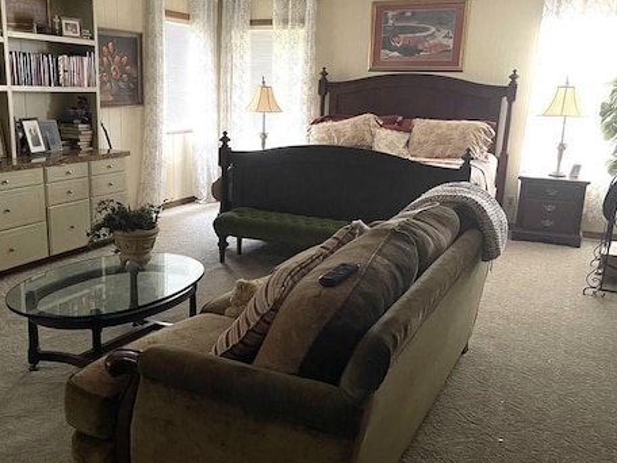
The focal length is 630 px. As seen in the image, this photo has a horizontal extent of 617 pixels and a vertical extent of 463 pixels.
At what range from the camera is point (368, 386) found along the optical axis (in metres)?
1.43

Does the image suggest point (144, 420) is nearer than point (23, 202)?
Yes

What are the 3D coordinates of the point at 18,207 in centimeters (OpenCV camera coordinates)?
(-206, -17, 439)

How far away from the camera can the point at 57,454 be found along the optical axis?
233cm

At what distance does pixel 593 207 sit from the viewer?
6.28m

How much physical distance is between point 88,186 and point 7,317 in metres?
1.66

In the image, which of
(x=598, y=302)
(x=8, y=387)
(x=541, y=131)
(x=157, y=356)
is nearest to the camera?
(x=157, y=356)

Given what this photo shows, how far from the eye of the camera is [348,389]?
1452mm

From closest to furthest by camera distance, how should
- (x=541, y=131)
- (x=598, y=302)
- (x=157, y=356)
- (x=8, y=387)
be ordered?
(x=157, y=356) → (x=8, y=387) → (x=598, y=302) → (x=541, y=131)

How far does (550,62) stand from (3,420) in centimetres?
564

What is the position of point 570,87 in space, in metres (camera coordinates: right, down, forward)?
(2.30, -1.26, 5.78)

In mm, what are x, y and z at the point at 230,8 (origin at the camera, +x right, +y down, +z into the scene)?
(-895, -2538, 7285)

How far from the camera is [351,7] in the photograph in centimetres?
690

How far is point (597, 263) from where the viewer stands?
211 inches

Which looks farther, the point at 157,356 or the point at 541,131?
the point at 541,131

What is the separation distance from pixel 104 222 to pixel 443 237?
1758 mm

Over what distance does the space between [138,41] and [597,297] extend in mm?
4743

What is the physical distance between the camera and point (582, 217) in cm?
611

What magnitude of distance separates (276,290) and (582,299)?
333 centimetres

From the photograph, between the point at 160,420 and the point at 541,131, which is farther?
the point at 541,131

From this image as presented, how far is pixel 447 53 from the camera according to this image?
21.6 feet

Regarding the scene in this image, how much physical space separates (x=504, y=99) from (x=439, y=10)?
1116mm

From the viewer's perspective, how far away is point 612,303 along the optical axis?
4.35 m
